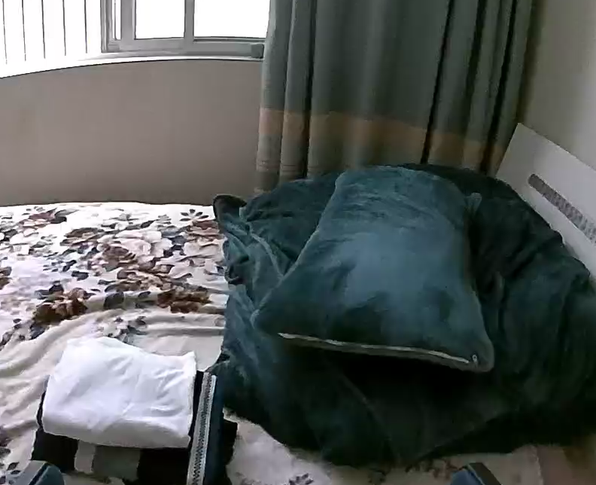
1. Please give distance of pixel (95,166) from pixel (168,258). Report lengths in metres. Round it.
0.7 m
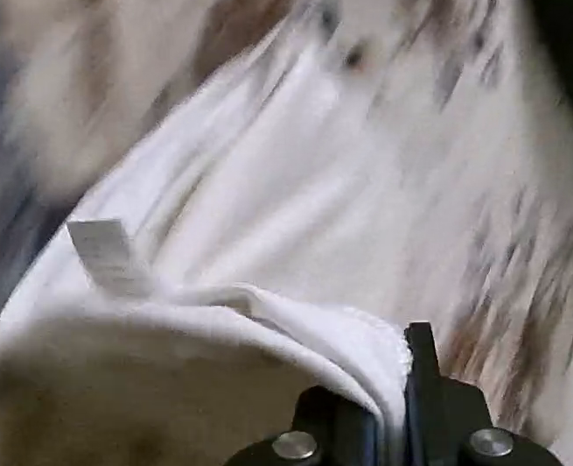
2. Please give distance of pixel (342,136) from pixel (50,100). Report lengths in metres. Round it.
0.2 m
